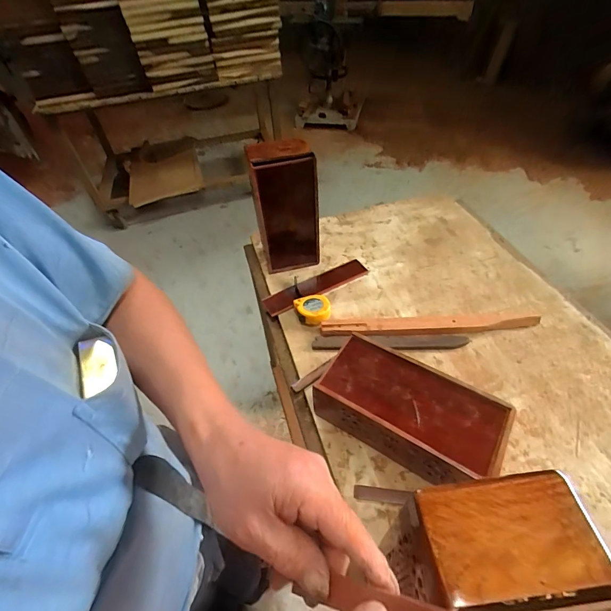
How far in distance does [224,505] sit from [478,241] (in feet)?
3.020

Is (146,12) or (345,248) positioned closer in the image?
(345,248)

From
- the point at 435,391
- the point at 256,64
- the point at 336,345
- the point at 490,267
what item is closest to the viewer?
the point at 435,391

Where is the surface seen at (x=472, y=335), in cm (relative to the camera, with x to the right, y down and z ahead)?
(33.1, 5.9, 71.0)

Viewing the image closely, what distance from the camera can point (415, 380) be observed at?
1.763 feet

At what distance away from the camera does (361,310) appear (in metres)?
0.769

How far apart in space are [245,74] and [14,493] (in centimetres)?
207.8

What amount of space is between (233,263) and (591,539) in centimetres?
181.1

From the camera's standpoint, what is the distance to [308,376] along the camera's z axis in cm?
64.2

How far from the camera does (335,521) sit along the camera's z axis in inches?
8.66

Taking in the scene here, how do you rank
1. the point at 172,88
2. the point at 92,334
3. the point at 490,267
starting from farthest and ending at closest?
the point at 172,88 > the point at 490,267 > the point at 92,334

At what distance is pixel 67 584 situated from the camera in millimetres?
221

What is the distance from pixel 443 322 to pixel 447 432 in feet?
0.899

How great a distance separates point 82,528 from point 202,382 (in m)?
0.120

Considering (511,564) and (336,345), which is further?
(336,345)

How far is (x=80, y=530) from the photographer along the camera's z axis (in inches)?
8.87

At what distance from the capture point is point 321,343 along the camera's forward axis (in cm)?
69.2

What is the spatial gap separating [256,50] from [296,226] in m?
1.475

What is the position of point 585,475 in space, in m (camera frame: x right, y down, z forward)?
(0.412, 0.249, 0.527)

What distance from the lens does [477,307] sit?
0.757m

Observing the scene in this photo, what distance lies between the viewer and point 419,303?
0.778 metres

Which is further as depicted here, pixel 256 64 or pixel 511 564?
pixel 256 64

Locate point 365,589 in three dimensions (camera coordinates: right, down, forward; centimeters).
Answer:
(3.6, 17.1, 21.6)
